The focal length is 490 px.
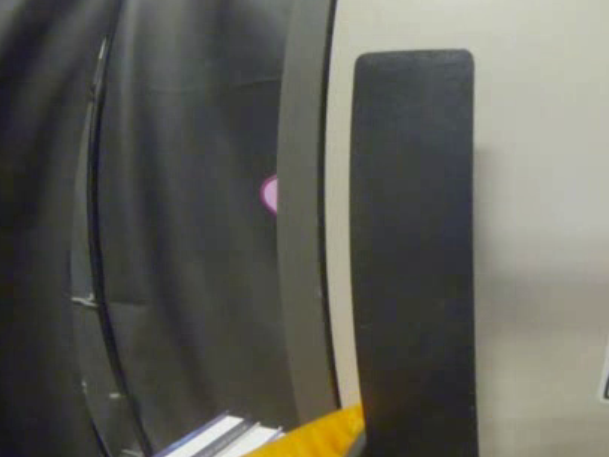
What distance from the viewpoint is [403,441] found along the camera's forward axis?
0.12m

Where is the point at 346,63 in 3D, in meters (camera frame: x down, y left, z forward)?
(-0.059, -0.010, 0.148)

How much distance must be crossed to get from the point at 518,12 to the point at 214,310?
2.158 feet

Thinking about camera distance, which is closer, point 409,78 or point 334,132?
point 409,78

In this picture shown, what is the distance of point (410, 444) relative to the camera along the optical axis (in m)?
0.11

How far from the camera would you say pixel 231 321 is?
70.6 cm

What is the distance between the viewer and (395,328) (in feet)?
0.36

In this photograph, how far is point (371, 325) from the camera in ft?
0.37

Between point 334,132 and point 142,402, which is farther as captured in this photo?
point 142,402

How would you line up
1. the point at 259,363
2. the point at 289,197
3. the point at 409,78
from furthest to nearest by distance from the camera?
the point at 259,363 > the point at 289,197 > the point at 409,78

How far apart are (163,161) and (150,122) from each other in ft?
0.25

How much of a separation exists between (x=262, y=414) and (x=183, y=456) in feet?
0.81

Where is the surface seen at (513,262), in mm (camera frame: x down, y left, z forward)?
(12, -59, 129)

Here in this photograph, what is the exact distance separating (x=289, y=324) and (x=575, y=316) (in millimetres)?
90

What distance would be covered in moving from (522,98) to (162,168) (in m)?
0.68

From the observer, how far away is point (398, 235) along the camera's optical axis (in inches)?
4.25

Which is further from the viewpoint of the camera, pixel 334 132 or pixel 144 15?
pixel 144 15

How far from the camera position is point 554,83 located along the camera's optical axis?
0.12m

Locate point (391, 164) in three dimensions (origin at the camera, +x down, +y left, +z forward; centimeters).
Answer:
(-1.6, -1.9, 10.7)

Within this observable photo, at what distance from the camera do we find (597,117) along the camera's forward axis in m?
0.12

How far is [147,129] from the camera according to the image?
744 mm

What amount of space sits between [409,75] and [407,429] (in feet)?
0.32

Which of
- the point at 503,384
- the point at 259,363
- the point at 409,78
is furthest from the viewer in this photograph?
the point at 259,363
